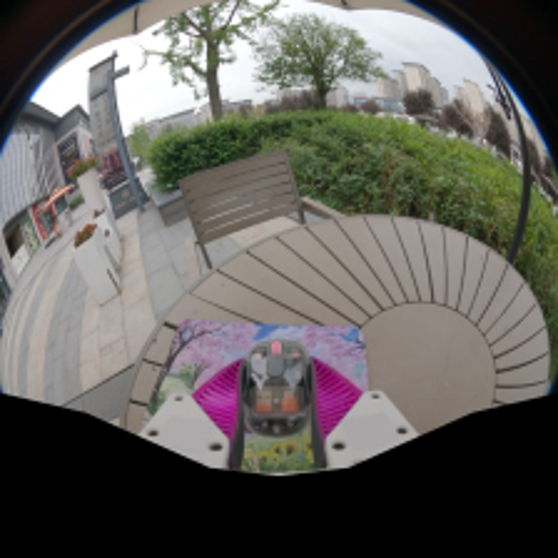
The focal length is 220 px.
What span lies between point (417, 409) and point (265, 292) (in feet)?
0.94

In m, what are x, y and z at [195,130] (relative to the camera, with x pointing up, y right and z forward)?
(2.175, -1.237, 2.489)

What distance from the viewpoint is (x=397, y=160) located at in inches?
59.10

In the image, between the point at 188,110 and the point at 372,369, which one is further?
the point at 188,110

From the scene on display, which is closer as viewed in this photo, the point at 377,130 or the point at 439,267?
the point at 439,267

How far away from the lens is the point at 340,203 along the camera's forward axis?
7.098 feet

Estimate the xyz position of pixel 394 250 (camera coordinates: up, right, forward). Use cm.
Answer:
(5.5, 23.0, 39.0)

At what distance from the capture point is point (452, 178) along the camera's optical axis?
3.745 feet

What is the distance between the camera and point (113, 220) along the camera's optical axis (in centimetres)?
255.7

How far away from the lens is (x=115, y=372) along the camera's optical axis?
1038 mm

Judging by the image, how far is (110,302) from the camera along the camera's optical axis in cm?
157.6

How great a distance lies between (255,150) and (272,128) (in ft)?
1.90

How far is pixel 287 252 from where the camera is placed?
1.413 ft

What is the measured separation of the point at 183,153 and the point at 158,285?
2.05 meters

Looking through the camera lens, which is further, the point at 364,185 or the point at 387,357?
the point at 364,185

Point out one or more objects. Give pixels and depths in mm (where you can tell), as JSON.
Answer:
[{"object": "green hedge", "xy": [374, 155], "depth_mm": 1662}, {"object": "wooden bench", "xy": [245, 190], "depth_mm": 867}, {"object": "paved terrace", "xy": [88, 312]}, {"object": "colourful printed mouse mat", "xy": [195, 357], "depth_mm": 270}]

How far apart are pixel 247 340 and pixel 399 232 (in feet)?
1.30

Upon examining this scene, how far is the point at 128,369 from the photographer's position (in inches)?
42.07
